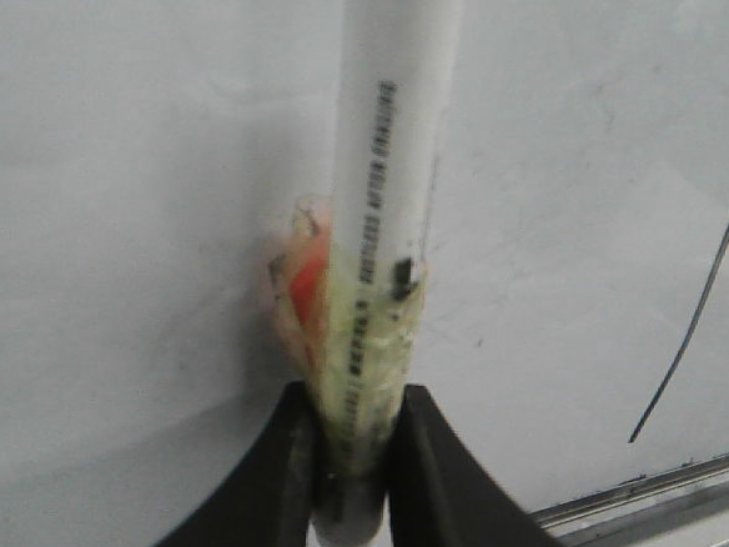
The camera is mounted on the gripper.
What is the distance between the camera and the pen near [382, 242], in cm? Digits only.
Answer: 8.6
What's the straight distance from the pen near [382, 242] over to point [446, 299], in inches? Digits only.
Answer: 2.1
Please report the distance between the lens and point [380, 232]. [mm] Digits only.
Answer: 85
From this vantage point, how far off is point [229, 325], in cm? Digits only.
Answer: 11.3
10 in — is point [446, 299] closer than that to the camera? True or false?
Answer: True
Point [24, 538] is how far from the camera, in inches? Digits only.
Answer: 4.7
